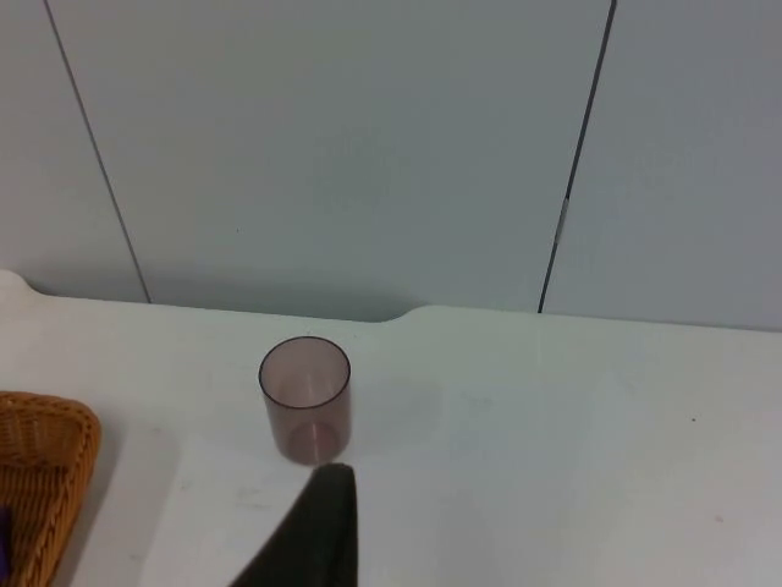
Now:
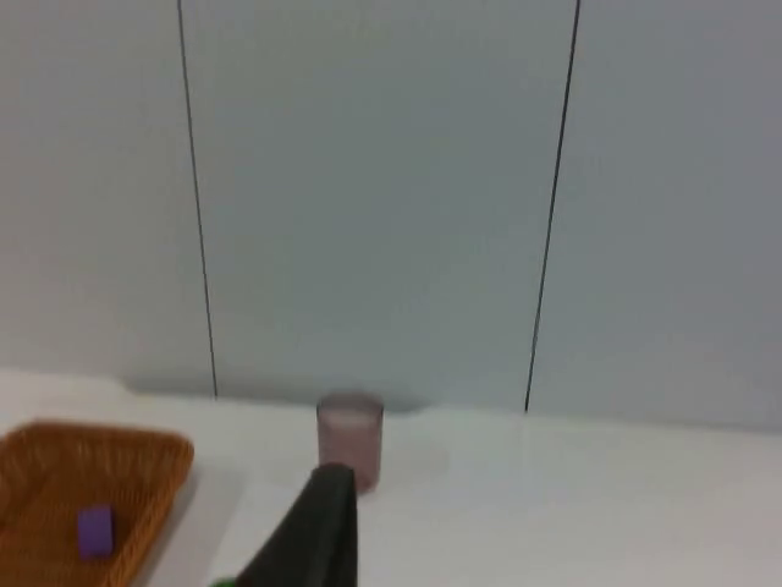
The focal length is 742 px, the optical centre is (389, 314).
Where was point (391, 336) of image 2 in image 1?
[363, 230]
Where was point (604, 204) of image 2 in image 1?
[679, 58]
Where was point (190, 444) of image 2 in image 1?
[95, 420]
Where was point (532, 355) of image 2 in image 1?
[551, 251]
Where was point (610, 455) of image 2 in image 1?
[644, 379]
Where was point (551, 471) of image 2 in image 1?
[569, 408]
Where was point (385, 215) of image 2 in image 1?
[343, 74]
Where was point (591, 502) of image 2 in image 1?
[620, 458]
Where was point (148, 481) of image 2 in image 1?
[50, 461]
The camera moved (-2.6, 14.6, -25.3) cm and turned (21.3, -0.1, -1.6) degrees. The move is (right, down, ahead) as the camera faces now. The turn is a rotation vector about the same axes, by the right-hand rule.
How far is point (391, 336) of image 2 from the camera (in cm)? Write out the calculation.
Match in image 1: (363, 230)
Lens distortion: small
With the camera's turn undone = (363, 230) rotated by (-21.3, 0.1, 1.6) degrees = (362, 510)
Parallax in y = 510 - 336 = 174 px
Pixels from centre = 510 - 314 = 196 px
Depth = (focal length × move down - pixels from centre × move ahead) / parallax = (742 × 14.6 - 196 × (-25.3)) / 174 = (10833.2 - (-4958.8)) / 174 = 15792 / 174 = 90.8 cm
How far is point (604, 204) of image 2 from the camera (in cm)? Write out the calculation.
Match in image 1: (679, 58)
Lens distortion: small
With the camera's turn undone = (679, 58) rotated by (-21.3, 0.1, 1.6) degrees = (668, 351)
Parallax in y = 351 - 204 = 147 px
Pixels from centre = 351 - 314 = 37 px
Depth = (focal length × move down - pixels from centre × move ahead) / parallax = (742 × 14.6 - 37 × (-25.3)) / 147 = (10833.2 - (-936.1)) / 147 = 11769.3 / 147 = 80.1 cm
